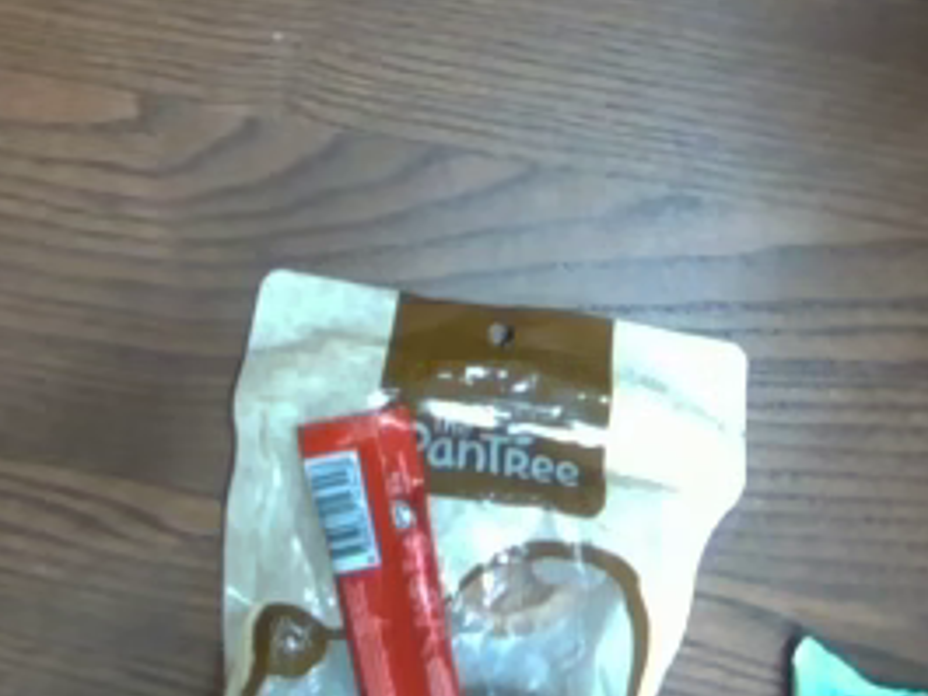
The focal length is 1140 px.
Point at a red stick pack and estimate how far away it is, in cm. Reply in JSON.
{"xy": [362, 452], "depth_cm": 32.5}
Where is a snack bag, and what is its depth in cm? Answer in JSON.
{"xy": [579, 410], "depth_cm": 34.2}
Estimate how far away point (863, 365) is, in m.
0.36
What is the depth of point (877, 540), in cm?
35.5
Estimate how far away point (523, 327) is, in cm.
35.6
